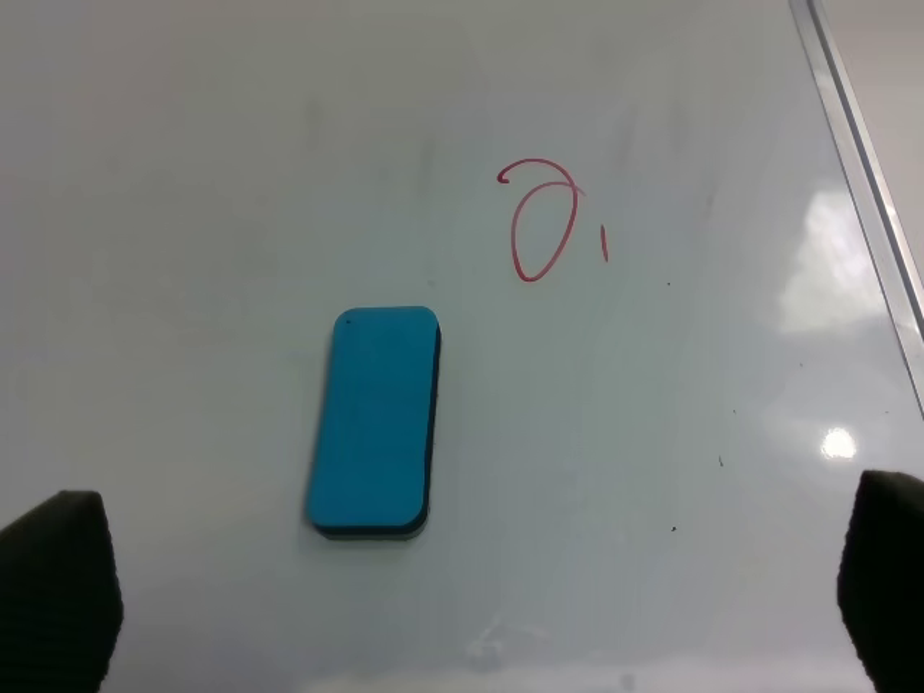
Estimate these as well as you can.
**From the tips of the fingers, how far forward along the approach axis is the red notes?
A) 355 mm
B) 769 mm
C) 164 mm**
A)

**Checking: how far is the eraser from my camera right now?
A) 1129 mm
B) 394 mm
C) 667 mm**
B)

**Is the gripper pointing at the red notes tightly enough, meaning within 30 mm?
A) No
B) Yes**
A)

